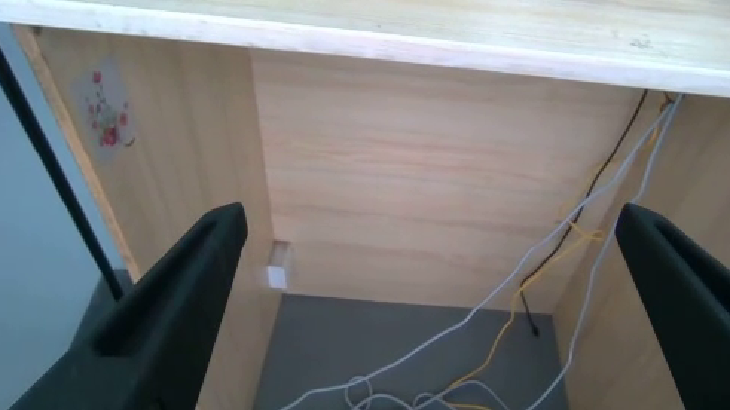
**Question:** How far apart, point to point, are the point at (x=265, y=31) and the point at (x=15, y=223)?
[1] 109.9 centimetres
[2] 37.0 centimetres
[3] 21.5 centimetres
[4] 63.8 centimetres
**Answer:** 1

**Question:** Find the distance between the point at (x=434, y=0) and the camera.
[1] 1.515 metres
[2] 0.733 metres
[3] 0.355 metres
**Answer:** 3

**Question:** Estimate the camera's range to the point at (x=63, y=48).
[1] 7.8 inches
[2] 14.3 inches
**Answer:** 2

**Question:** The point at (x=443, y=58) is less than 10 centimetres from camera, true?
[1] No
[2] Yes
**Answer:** 1

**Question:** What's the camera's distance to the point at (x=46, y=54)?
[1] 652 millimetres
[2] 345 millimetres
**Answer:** 2

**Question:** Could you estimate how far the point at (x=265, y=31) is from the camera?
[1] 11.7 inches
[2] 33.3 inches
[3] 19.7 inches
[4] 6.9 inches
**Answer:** 1

